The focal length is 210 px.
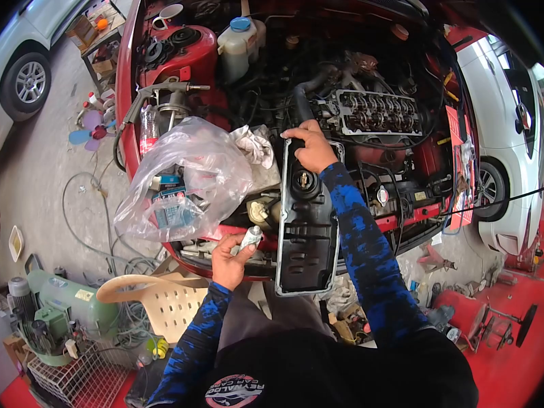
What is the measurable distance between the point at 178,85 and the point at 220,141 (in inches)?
7.64

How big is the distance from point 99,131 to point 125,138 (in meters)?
0.468

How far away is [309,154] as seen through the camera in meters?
0.403

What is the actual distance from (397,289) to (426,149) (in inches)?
35.30

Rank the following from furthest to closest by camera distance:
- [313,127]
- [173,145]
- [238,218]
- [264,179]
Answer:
[238,218]
[264,179]
[313,127]
[173,145]

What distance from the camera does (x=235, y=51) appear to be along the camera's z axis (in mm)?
509

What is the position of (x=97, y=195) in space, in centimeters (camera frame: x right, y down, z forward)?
(-121.7, -8.2, 109.1)

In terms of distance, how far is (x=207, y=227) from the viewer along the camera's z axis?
0.430 m

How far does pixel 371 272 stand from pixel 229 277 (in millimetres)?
271

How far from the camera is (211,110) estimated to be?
2.181 ft

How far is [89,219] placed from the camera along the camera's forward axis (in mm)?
1080

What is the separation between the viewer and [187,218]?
1.405 feet

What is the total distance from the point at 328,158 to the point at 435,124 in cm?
77.0

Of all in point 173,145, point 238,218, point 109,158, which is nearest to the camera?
point 173,145

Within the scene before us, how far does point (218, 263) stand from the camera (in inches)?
15.67

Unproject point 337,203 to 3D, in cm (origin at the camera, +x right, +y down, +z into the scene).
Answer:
(12.6, -0.2, 39.4)

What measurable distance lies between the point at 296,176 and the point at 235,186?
0.183m

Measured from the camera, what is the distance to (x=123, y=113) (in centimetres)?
45.8

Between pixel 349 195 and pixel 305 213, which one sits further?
pixel 305 213

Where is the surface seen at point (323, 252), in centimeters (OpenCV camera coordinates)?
(14.1, 13.2, 54.9)

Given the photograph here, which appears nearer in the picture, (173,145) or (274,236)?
(173,145)

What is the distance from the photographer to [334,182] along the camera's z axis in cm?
38.6
